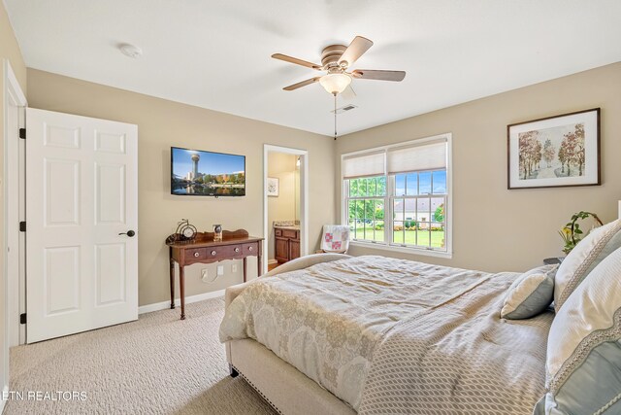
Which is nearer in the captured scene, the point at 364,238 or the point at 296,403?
the point at 296,403

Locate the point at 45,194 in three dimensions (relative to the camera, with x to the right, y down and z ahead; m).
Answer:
(-2.45, -0.12, 2.59)

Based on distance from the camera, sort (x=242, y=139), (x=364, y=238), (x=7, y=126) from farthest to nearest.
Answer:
(x=364, y=238) → (x=242, y=139) → (x=7, y=126)

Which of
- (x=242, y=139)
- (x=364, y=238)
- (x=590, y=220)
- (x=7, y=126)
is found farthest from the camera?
(x=364, y=238)

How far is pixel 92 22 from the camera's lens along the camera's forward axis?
2051mm

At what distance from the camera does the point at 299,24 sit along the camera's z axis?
2055 mm

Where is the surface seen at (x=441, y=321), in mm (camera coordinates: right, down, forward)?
(579, 500, 1236)

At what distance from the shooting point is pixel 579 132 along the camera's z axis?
2.78 meters

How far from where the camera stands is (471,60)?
8.36 ft

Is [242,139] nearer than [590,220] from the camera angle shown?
No

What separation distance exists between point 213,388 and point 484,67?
356 cm

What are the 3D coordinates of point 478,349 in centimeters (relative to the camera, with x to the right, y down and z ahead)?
(60, 50, 100)

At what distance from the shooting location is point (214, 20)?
6.64 ft

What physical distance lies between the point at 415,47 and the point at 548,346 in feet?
7.55

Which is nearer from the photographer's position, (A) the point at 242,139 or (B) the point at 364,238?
(A) the point at 242,139

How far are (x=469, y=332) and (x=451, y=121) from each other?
131 inches

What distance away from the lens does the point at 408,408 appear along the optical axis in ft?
3.09

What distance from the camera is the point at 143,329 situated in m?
2.84

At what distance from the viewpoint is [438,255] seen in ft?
12.7

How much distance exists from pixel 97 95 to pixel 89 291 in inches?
80.9

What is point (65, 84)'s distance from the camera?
286 cm

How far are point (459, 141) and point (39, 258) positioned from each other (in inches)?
187

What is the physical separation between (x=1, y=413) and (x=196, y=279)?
2.08 meters
